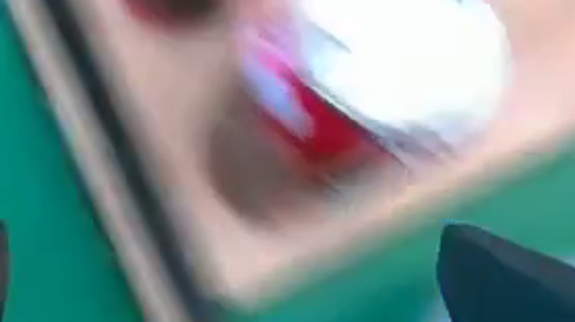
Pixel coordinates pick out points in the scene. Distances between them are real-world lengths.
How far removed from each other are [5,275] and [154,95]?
183 mm

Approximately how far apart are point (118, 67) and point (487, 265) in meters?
0.209

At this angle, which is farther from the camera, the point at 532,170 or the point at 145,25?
the point at 532,170

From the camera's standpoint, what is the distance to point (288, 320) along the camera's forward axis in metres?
0.318

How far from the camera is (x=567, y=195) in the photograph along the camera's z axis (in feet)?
1.216

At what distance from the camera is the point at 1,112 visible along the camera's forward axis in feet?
0.989

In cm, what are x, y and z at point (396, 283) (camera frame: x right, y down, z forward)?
(4.9, 5.8, 33.6)

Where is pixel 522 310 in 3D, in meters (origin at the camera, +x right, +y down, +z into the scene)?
(0.030, 0.019, 0.094)

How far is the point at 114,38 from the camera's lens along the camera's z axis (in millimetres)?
279

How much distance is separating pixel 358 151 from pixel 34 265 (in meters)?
0.183

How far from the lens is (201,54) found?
0.288 meters

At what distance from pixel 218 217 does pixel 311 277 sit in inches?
2.83

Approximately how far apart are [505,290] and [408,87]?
7.5cm

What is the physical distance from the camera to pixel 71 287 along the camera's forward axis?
11.55 inches

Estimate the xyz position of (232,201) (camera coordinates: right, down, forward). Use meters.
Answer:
(-0.023, 0.016, 0.276)

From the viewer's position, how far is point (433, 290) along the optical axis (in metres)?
0.341

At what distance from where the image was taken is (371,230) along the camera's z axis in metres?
0.296

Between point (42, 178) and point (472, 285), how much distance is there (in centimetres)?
24.2

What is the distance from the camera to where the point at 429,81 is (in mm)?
164
